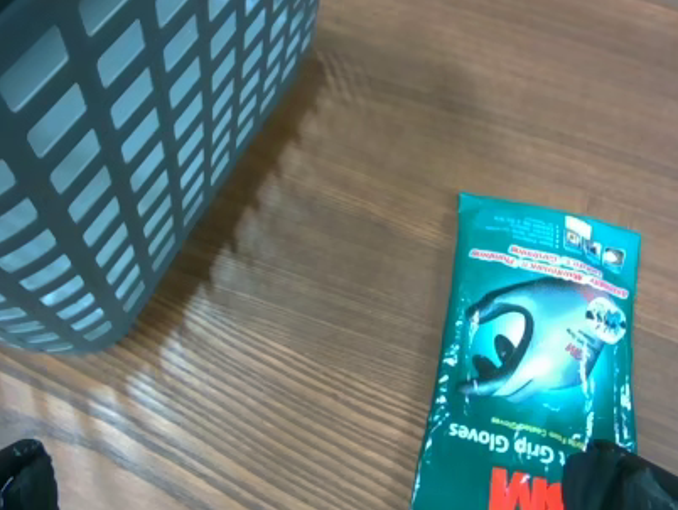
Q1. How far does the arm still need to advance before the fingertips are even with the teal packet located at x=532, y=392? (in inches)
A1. 8.4 inches

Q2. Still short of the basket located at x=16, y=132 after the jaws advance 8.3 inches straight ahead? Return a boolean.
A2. false

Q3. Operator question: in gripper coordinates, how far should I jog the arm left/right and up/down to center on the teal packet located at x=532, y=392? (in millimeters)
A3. 138 millimeters to the right, then 151 millimeters down

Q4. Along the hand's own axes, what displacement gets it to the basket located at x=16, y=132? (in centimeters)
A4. 9.1 centimeters to the left, then 3.9 centimeters up, then 9.6 centimeters forward

